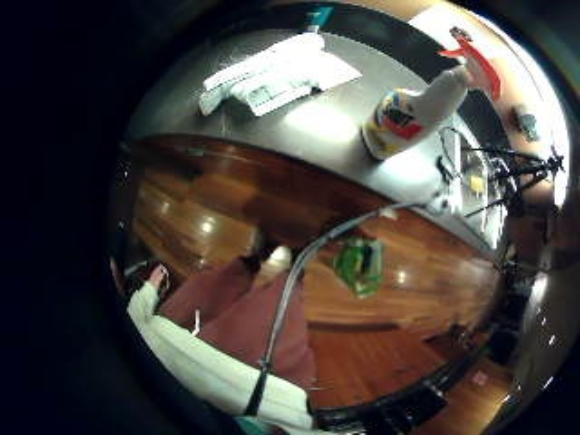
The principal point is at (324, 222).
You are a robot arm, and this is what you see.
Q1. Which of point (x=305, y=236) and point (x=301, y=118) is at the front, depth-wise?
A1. That would be point (x=301, y=118).

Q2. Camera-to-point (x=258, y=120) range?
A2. About 0.212 m.

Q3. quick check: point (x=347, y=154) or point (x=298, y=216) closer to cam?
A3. That would be point (x=347, y=154).

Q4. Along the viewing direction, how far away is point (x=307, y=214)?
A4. Approximately 1.285 m.

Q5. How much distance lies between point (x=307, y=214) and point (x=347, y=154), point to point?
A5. The distance is about 1.059 m.

